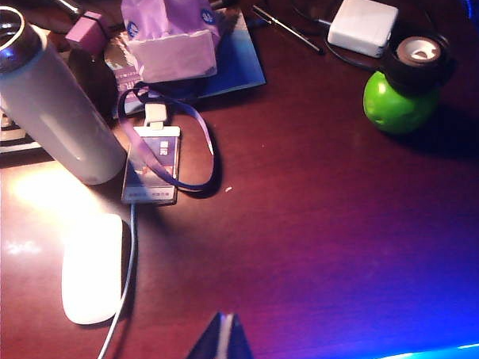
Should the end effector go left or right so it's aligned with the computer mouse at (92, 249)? Left, that's it.
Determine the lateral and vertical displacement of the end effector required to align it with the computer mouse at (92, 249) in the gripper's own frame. It's 0.169 meters to the left and 0.172 meters down.
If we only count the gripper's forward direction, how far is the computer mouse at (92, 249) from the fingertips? About 0.227 meters, forward only.
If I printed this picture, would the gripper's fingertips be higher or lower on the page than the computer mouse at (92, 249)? The gripper's fingertips are lower in the picture.
